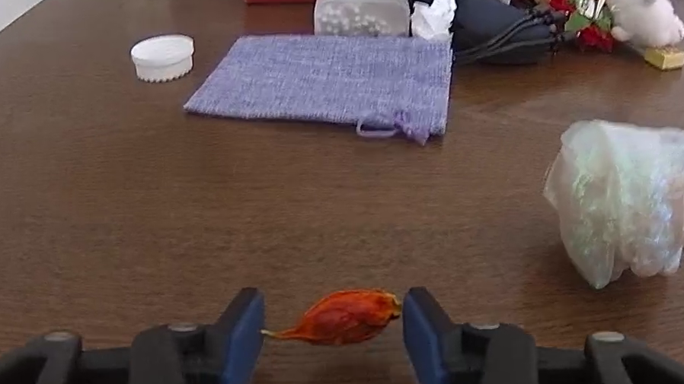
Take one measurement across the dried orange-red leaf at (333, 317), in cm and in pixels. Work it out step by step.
Real span ≈ 1.6 cm
Endpoints: (330, 294), (337, 346)
Span in the image = sqrt((337 - 330)^2 + (346 - 294)^2) = 52 px
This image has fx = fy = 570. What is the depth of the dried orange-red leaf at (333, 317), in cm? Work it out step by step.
Depth = focal length * real span / span in the image = 570 * 1.6 / 52 = 17.5 cm
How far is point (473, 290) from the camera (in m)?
0.20
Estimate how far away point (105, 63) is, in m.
0.38
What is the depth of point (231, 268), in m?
0.21
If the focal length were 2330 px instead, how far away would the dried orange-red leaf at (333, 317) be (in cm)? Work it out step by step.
Depth = focal length * real span / span in the image = 2330 * 1.6 / 52 = 71.7 cm
